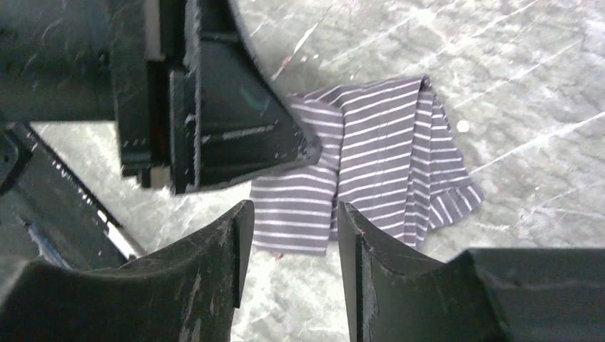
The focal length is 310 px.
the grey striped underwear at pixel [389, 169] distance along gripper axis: 4 centimeters.
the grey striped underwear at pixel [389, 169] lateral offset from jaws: Right 5 centimeters.
